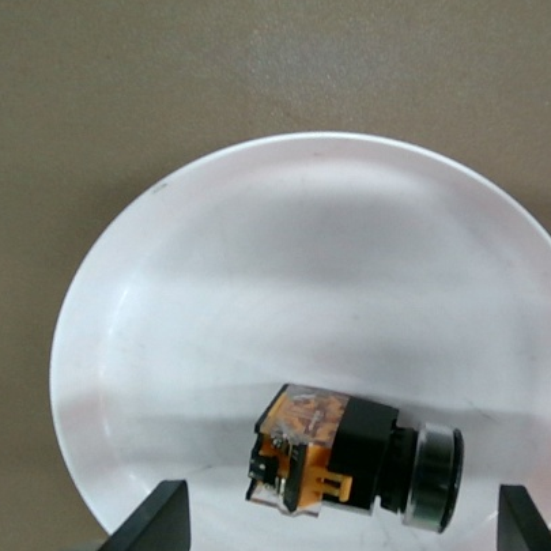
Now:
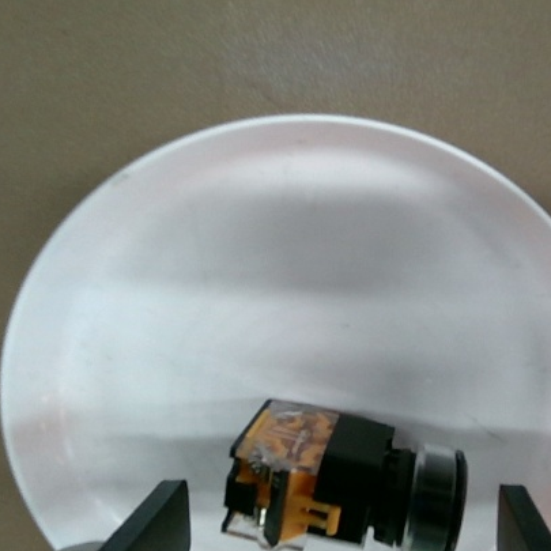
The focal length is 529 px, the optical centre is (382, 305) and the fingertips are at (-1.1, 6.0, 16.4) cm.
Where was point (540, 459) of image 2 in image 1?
[529, 438]
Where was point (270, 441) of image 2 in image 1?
[288, 419]
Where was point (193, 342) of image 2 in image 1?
[218, 331]
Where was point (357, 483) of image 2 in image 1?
[366, 456]
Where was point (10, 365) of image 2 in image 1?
[58, 353]
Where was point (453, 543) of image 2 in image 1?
[451, 509]
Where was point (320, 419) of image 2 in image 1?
[332, 401]
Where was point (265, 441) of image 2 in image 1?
[285, 419]
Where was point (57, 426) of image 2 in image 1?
[97, 407]
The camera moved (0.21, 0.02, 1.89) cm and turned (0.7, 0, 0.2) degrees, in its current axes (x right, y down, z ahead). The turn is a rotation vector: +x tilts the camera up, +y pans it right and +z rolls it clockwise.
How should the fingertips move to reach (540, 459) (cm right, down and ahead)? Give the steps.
Same point in image 1: (529, 438)
Lens distortion: small
Without the rotation = (529, 438) rotated by (-0.7, 0, -0.2) degrees = (530, 444)
Parallax in y = 444 − 459 = -15 px
Pixels from centre = 444 − 305 = 139 px
Depth = (focal length × move down − pixels from centre × move ahead) ÷ parallax = (529 × 0.02 − 139 × 1.89) ÷ (-15) = (10.58 − 262.71) ÷ (-15) = -252.13 ÷ (-15) = 16.8 cm
Right of the camera = (x − centre x) × depth ÷ focal length = (540 − 382) × 16.8 ÷ 529 = 5.0 cm
Down from the camera = (y − centre y) × depth ÷ focal length = (459 − 305) × 16.8 ÷ 529 = 4.9 cm
From the fingertips = (right, down, depth) − fingertips = (5.0, 4.9, 16.8) − (-1.1, 6.0, 16.4) = (6.1, -1.1, 0.4) cm
Would the fingertips close on that exact spot? no
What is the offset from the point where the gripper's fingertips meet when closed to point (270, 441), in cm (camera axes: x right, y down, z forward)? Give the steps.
Same point in image 1: (288, 419)
Lens distortion: small, but the parallax is too slight for a reliable depth
Depth by eye ≈ 14.9 cm
Right of the camera = (x − centre x) × depth ÷ focal length = (270 − 382) × 14.9 ÷ 529 = -3.2 cm
Down from the camera = (y − centre y) × depth ÷ focal length = (441 − 305) × 14.9 ÷ 529 = 3.8 cm
From the fingertips = (right, down, depth) − fingertips = (-3.2, 3.8, 14.9) − (-1.1, 6.0, 16.4) = (-2.1, -2.2, -1.5) cm
Would the fingertips close on that exact spot? no
